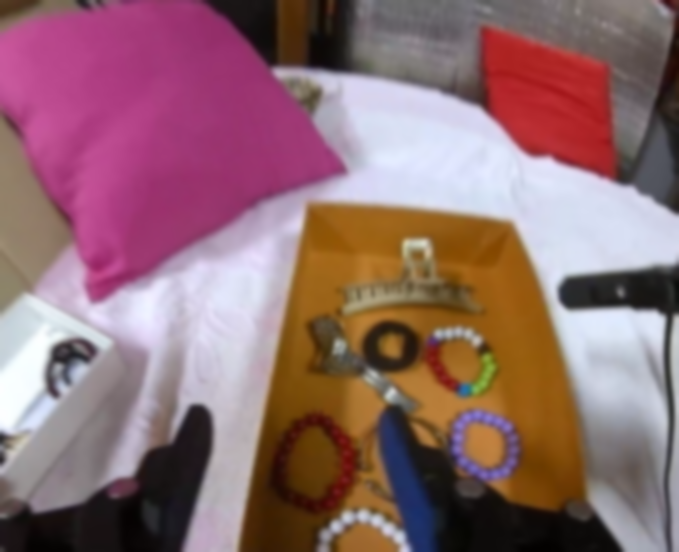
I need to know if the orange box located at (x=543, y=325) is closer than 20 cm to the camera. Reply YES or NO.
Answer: NO
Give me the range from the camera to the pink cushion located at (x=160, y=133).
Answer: Its depth is about 32.7 cm.
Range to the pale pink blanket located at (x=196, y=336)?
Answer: The depth is 30.3 cm.
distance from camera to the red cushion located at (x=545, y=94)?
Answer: Close to 82.8 cm.
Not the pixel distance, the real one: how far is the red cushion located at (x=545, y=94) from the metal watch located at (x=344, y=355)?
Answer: About 93.1 cm.
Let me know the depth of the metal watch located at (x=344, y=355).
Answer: 29.1 cm, roughly.
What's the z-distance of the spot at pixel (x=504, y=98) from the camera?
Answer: Looks like 84.4 cm.
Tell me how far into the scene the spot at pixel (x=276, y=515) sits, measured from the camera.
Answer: 20.5 cm from the camera.
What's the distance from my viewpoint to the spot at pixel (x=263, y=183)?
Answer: It's 44.0 cm away.
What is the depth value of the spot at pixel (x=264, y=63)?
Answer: Close to 49.4 cm.
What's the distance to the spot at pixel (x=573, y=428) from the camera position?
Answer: The spot at pixel (x=573, y=428) sits about 20.0 cm away.
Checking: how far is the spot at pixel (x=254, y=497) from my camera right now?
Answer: It's roughly 17.7 cm from the lens.
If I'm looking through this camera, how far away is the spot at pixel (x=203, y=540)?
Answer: It's about 19.8 cm away.
